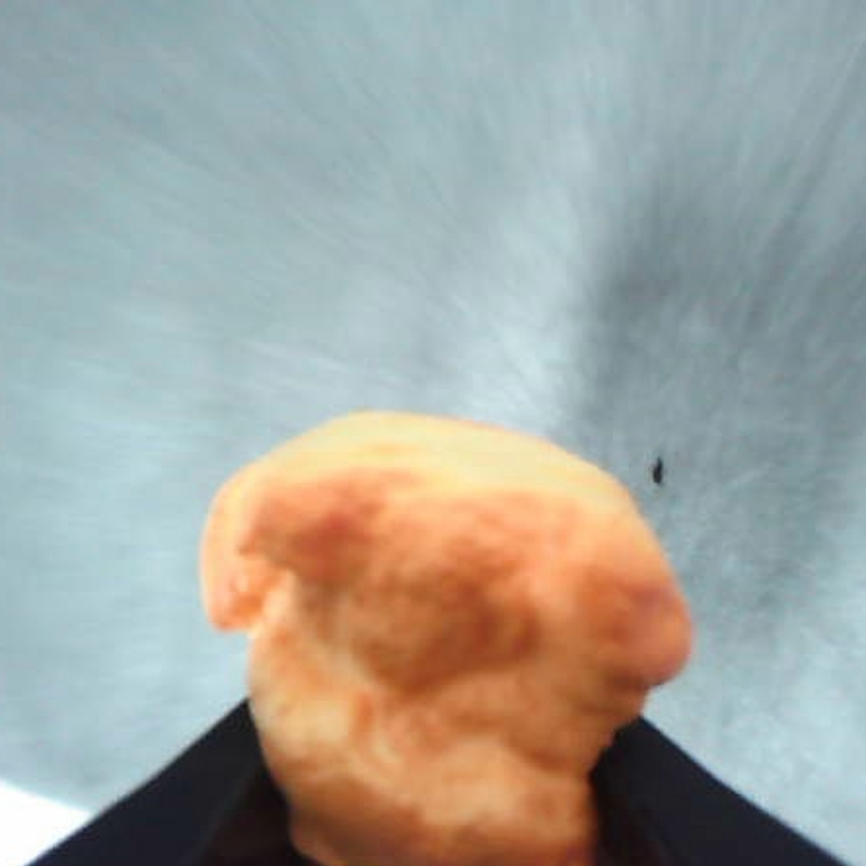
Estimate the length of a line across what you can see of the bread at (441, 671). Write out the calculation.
Actual size ≈ 4.2 cm
Endpoints: (262, 740), (675, 583)
Apparent size = √((675 − 262)² + (740 − 583)²) = 442 px
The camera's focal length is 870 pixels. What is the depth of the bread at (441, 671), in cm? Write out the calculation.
Distance from the camera = focal length × actual size / apparent size = 870 × 4.2 / 442 = 8.3 cm
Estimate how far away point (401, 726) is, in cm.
7.8
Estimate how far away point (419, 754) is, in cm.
7.7
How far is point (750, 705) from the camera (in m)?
0.191
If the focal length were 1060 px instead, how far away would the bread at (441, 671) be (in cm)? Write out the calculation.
Distance from the camera = focal length × actual size / apparent size = 1060 × 4.2 / 442 = 10.1 cm
